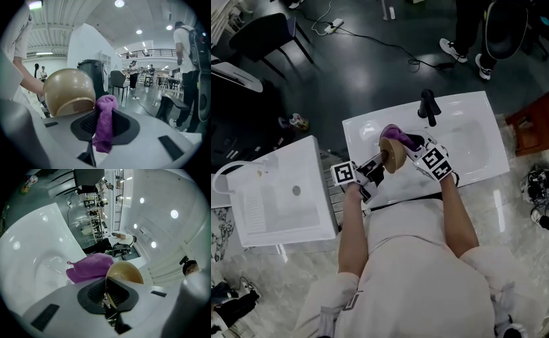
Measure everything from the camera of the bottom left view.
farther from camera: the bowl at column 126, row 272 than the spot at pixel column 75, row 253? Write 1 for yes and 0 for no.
0
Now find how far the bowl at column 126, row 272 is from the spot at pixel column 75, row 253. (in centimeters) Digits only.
27
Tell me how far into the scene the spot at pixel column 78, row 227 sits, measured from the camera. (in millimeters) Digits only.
1319
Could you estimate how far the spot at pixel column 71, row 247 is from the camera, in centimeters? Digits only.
22
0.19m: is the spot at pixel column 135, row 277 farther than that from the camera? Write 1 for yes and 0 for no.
0
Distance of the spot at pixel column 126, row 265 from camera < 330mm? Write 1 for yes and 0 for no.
1
